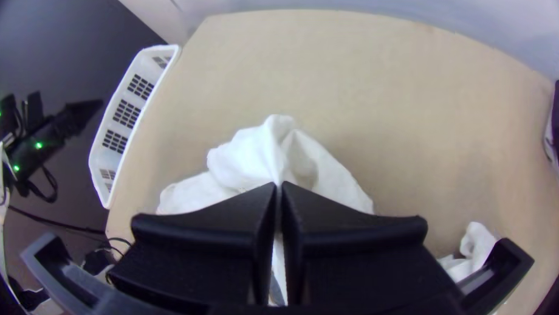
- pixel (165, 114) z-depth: 44.1 cm
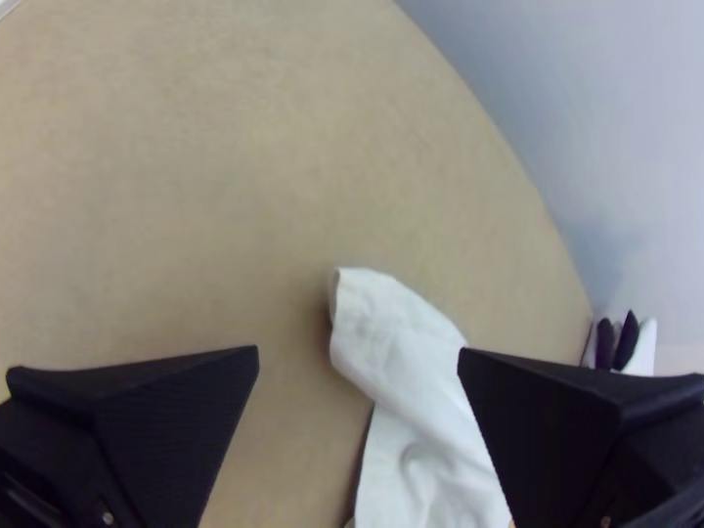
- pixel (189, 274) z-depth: 14.8 cm
